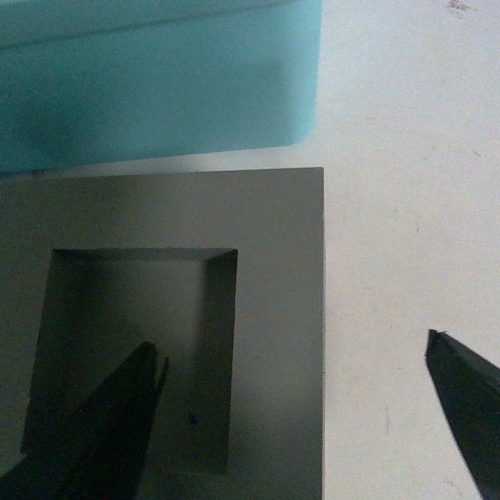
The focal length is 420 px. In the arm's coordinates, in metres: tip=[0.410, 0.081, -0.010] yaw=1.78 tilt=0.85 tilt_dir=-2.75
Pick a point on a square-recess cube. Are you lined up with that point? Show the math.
Square-recess cube: pixel (282, 260)
Spot straight below the gripper: (273, 347)
Offset right in the image ≈ 0.003 m
Offset up in the image ≈ 0.020 m
Image right, in the arm's axes = (cos(yaw), sin(yaw)) = (cos(1.78), sin(1.78)) = (-0.208, 0.978)
Image up, in the arm's axes = (-sin(yaw), cos(yaw)) = (-0.978, -0.208)
Move = offset right × image right + offset up × image up = 0.003 × (-0.208, 0.978) + 0.020 × (-0.978, -0.208) = (-0.020, -0.001) m
New position = tip + move = (0.410, 0.081) + (-0.020, -0.001) = (0.390, 0.080) m
Length of the move = √((-0.020)² + (-0.001)²) = 0.02002 m
Lined up (within 0.02 m)? 0.02002 ≥ 0.02, so no
